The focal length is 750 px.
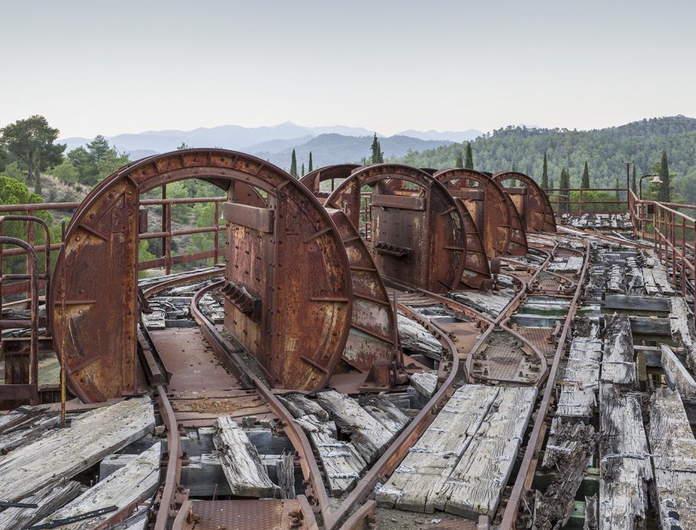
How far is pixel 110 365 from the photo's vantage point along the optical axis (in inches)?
275

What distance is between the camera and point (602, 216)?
33.4 metres

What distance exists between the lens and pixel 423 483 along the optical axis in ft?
16.7

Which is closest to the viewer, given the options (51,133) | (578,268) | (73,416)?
(73,416)

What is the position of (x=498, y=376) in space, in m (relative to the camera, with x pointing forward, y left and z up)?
(7.94, -1.59, -1.17)

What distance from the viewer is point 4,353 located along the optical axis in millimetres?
7591

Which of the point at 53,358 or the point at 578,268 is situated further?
the point at 578,268

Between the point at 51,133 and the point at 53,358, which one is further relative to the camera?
the point at 51,133

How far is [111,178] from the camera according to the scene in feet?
22.1

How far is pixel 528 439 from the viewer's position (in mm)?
6094

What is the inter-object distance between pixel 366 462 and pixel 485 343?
4.23 metres

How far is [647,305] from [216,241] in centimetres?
793

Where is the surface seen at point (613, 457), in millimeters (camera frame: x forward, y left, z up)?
(5357, -1883, -1362)

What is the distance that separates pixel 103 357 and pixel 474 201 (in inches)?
382

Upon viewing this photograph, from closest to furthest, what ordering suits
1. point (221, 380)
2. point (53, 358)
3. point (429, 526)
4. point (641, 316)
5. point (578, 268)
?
point (429, 526) → point (221, 380) → point (53, 358) → point (641, 316) → point (578, 268)

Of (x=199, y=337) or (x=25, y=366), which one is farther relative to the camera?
(x=199, y=337)

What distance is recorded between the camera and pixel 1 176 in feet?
126

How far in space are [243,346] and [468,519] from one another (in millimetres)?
4640

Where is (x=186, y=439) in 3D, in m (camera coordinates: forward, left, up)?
(5.93, 1.26, -1.35)

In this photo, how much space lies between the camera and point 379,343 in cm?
825

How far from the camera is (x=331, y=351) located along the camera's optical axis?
7.65 meters

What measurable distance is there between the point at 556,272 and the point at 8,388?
11.6 meters

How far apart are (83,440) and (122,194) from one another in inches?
88.9
